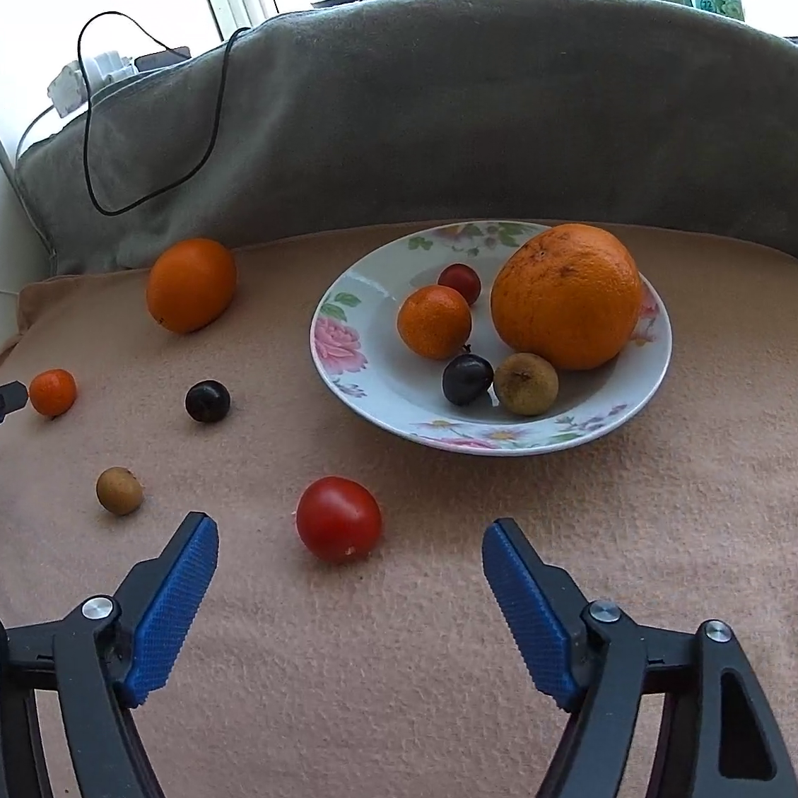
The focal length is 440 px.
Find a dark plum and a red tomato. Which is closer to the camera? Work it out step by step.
Dark plum: pixel (207, 401), depth ≈ 22.7 cm
Red tomato: pixel (338, 518), depth ≈ 14.8 cm
Compare the depths: 14.8 < 22.7
Answer: red tomato
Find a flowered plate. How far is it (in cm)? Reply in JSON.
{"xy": [344, 386], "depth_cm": 18.3}
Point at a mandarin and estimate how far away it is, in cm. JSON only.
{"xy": [435, 319], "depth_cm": 19.7}
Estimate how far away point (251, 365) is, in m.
0.26
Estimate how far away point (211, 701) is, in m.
0.13
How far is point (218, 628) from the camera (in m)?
0.15
